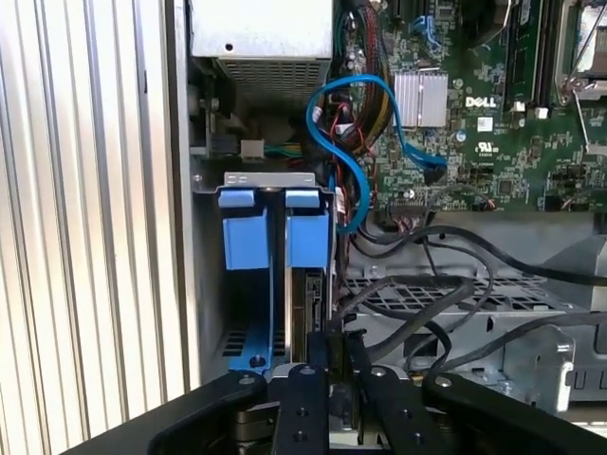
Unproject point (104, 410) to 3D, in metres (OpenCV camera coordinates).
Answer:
(-0.190, 0.172, 0.357)

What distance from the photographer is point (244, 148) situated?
228mm

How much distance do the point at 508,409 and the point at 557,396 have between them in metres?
0.160

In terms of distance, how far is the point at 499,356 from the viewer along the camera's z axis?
260 mm

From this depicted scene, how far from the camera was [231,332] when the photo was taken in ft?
0.905

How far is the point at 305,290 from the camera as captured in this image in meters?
0.196

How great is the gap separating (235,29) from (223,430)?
0.507 ft

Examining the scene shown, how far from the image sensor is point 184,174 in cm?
16.8

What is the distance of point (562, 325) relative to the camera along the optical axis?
0.224 meters

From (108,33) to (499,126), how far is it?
0.341 meters

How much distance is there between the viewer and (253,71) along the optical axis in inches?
7.24

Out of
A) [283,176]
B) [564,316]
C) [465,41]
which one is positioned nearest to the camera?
[283,176]

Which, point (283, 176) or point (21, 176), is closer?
point (283, 176)

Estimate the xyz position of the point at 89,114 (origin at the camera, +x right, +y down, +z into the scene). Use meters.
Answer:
(-0.185, -0.103, 0.322)

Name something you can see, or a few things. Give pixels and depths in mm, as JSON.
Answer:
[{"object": "disk", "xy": [307, 283], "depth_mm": 196}]

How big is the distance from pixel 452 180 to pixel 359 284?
12.1 centimetres

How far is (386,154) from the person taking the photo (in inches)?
12.47

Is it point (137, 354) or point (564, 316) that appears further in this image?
point (137, 354)
